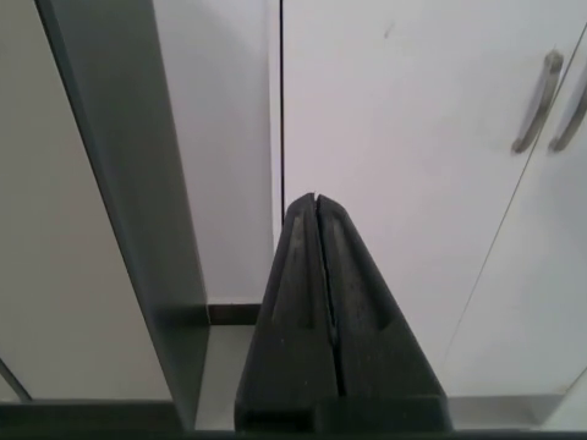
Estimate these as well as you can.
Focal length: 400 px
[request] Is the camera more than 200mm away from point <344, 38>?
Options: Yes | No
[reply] Yes
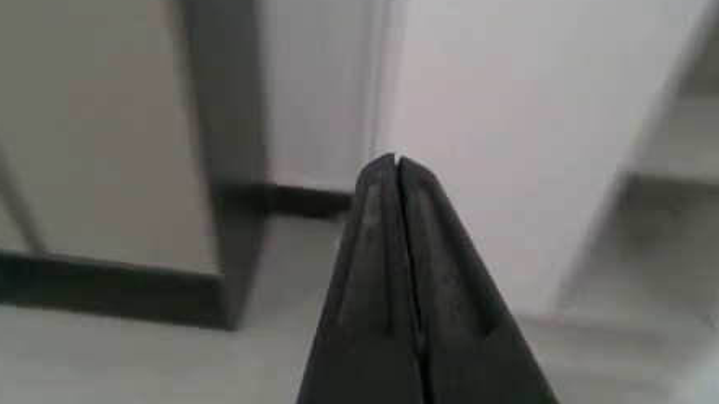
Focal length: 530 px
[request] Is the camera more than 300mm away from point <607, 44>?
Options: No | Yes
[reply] Yes
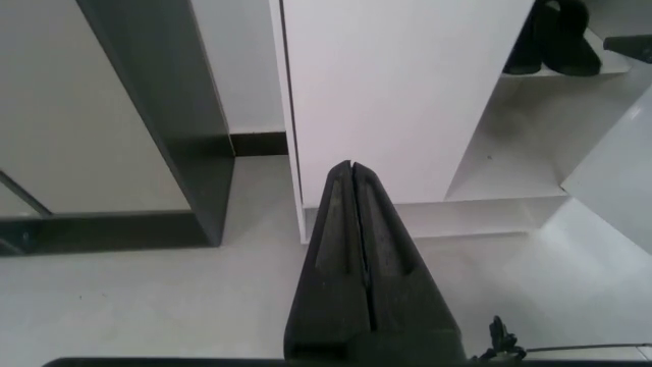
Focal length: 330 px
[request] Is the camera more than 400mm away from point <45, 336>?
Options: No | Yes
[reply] Yes
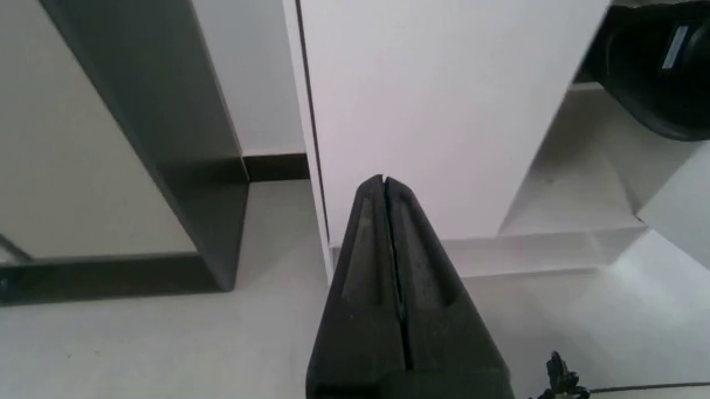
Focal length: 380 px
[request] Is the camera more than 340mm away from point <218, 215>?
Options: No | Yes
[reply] Yes
